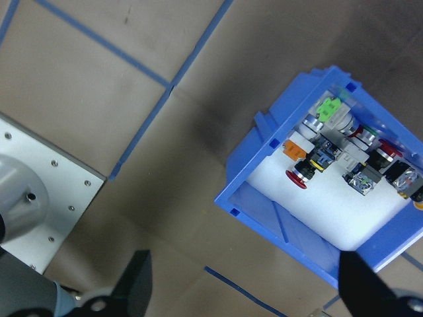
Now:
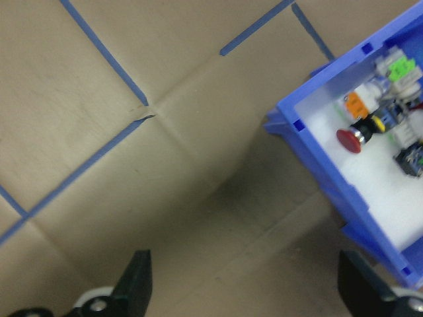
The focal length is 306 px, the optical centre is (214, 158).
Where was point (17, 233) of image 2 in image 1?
[169, 104]
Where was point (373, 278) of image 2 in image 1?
on the gripper
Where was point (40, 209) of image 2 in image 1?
[184, 75]
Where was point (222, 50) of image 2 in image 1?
out of view
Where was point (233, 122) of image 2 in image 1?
out of view
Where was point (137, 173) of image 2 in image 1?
[269, 11]
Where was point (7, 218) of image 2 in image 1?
[156, 92]
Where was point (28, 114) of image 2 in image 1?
out of view
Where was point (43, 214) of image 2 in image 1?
[188, 80]
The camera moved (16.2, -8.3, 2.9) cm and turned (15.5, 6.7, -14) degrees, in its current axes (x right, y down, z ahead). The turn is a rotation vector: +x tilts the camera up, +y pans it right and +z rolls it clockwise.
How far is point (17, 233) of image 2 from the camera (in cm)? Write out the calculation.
In image 1: (169, 104)
Lens distortion: small
Corrected for the turn = (169, 104) rotated by (-15.5, -6.7, 14) degrees = (137, 173)
Shift in x = 137 - 17 = 120 px
Pixels from centre = 137 - 214 = -77 px
Depth = (focal length * move right - pixels from centre * move ahead) / shift = (306 * 16.2 - (-77) * 2.9) / 120 = (4957.2 - (-223.3)) / 120 = 5180.5 / 120 = 43.2 cm
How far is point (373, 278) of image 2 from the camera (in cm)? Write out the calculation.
In image 1: it moves with the camera, so can't triangulate
Depth by eye: about 11.4 cm
